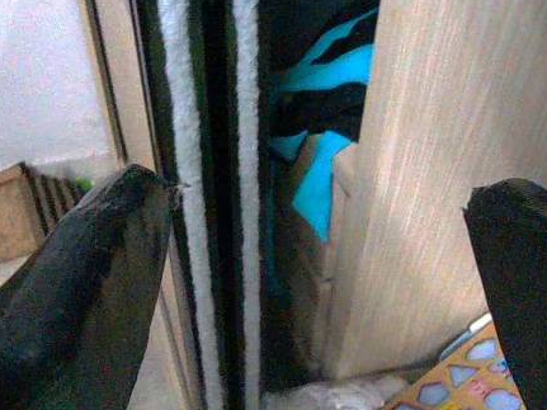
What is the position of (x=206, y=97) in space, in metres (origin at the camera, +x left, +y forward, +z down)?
(0.032, 0.244, -0.051)

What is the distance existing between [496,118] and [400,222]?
0.11m

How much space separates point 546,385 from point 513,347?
0.01 m

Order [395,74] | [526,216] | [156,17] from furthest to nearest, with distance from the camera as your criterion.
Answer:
1. [395,74]
2. [156,17]
3. [526,216]

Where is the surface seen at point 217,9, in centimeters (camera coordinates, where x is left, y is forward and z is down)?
(2.4, 22.0, -8.4)

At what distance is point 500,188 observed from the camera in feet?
0.30

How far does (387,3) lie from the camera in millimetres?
301

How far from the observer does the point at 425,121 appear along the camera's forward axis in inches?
13.85

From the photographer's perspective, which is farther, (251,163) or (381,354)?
(381,354)

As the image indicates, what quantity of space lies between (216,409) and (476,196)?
0.41 m

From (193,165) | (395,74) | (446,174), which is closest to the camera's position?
(193,165)

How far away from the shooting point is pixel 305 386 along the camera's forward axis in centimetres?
56.8

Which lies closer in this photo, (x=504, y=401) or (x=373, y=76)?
(x=373, y=76)

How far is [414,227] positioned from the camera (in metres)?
0.43

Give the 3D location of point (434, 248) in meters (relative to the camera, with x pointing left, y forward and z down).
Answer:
(-0.142, 0.463, 0.038)

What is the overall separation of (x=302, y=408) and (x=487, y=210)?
497 mm

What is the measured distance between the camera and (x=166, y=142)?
254 mm

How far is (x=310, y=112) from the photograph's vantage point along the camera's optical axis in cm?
47.8

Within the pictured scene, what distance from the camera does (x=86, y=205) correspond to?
0.252 ft

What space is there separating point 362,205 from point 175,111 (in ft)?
0.69

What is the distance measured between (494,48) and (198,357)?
0.30m

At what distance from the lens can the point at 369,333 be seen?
0.53 metres

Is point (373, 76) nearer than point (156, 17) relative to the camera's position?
No
